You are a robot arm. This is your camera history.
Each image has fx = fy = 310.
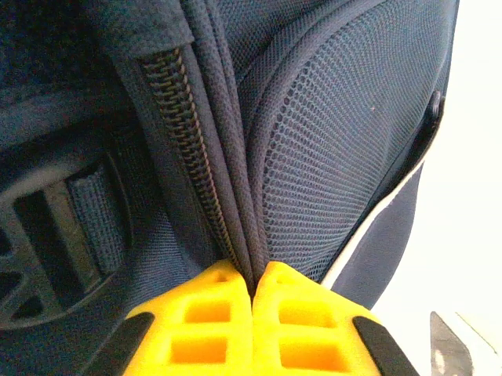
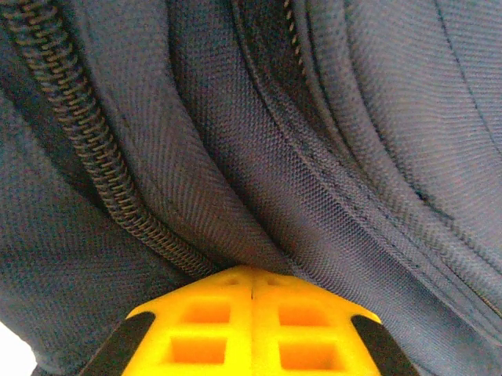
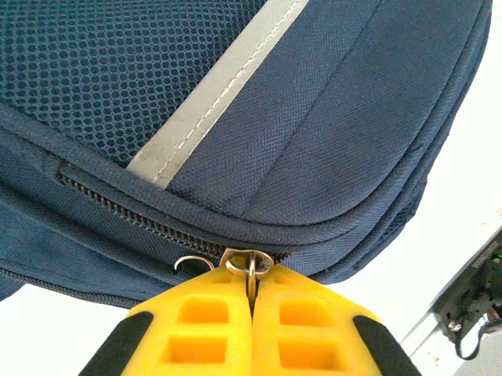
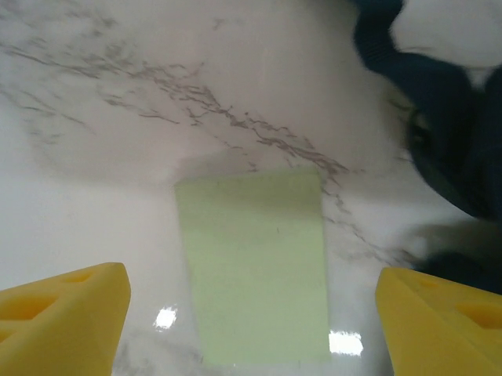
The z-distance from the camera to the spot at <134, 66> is 11 cm.
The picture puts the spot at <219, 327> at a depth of 13 cm.
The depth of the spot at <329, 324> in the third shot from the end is 6 cm.
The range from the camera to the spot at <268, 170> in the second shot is 7 cm.
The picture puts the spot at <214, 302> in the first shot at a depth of 7 cm.
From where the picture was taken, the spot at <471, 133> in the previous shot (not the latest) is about 34 cm away.
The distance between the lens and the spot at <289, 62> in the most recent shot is 10 cm.
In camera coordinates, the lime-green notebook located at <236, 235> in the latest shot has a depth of 12 cm.
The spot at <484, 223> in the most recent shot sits 11 cm from the camera.
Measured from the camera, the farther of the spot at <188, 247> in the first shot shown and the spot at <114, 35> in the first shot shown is the spot at <188, 247> in the first shot shown.
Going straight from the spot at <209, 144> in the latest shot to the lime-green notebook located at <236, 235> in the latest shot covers 4 cm.
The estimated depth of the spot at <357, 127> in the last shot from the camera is 11 cm.
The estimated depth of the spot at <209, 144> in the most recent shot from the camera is 11 cm.
